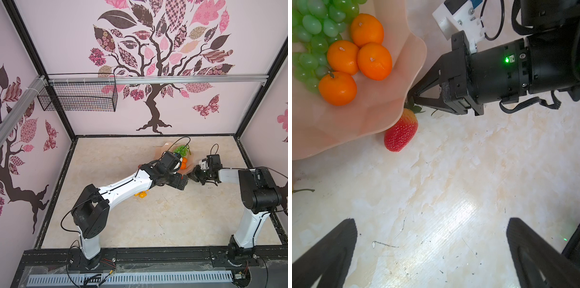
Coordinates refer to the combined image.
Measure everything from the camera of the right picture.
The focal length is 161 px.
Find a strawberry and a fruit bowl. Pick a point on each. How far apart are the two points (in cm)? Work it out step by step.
Strawberry: pixel (402, 131), depth ≈ 21.5 cm
Fruit bowl: pixel (297, 139), depth ≈ 15.9 cm
Offset across the image ≈ 9.4 cm
Depth offset = 21.5 - 15.9 = 5.6 cm
Distance = sqrt(offset across the image^2 + depth offset^2) = sqrt(9.4^2 + 5.6^2) = 10.9 cm
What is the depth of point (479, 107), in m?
0.203
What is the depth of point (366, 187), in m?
0.216
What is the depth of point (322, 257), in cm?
7.2
